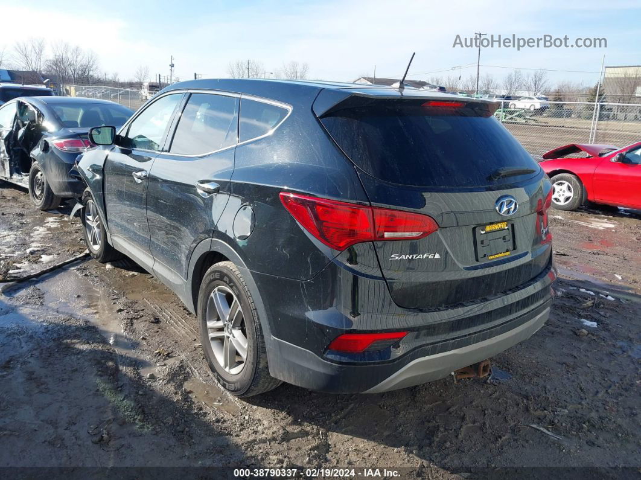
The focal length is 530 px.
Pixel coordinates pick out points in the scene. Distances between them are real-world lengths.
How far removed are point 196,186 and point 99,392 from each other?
1406mm

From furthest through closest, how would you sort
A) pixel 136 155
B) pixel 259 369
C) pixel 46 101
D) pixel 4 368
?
pixel 46 101 → pixel 136 155 → pixel 4 368 → pixel 259 369

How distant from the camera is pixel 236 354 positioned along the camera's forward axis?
3289 mm

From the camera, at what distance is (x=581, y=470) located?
9.02 ft

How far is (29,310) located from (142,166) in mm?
1633

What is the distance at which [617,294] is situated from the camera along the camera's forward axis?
519 cm

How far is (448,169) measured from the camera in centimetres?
272

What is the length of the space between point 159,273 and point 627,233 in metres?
6.84

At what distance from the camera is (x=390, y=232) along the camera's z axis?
8.16 feet

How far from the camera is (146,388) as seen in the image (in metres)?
3.36

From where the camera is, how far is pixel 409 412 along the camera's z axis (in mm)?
3201

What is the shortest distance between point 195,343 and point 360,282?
1975 millimetres

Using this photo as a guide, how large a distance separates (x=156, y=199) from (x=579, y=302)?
3.82m

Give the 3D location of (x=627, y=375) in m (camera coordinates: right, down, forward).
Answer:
(2.12, 0.93, 3.68)

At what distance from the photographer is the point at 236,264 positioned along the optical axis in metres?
2.96

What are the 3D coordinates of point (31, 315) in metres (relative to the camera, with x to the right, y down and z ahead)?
(-2.39, 0.62, 4.41)

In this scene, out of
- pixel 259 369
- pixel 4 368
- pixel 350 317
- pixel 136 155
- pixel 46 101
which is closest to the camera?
pixel 350 317

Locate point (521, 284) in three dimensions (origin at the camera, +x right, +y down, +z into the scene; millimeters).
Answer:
(1147, 255, 3039)

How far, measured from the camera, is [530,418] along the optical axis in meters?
3.16

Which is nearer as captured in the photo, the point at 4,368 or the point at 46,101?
the point at 4,368

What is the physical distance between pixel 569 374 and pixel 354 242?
2.16 meters

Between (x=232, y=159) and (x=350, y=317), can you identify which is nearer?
(x=350, y=317)

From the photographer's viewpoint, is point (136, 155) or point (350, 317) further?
point (136, 155)
